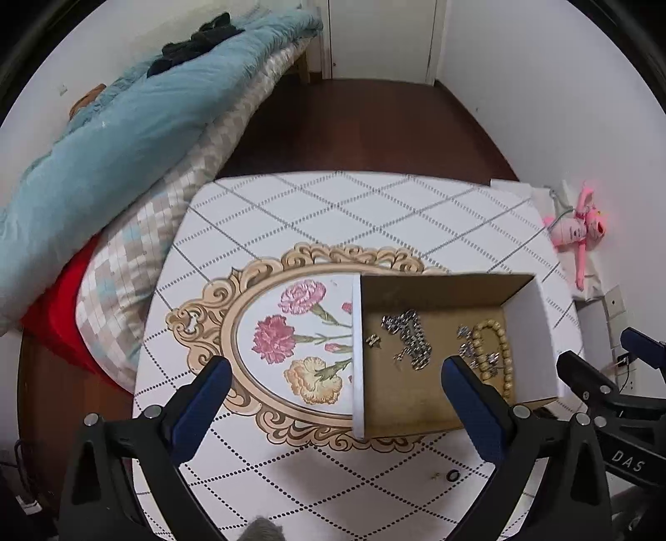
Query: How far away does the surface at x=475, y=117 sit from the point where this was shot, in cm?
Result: Depth: 114.9 centimeters.
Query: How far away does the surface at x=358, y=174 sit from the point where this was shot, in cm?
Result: Depth: 34.3 centimeters.
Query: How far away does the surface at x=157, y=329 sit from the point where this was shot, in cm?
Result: Depth: 24.2 centimeters.
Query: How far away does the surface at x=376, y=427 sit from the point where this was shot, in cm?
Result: Depth: 20.0 centimeters.
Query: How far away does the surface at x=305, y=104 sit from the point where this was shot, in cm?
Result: Depth: 133.6 centimeters.
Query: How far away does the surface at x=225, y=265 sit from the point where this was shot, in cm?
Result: Depth: 27.9 centimeters.
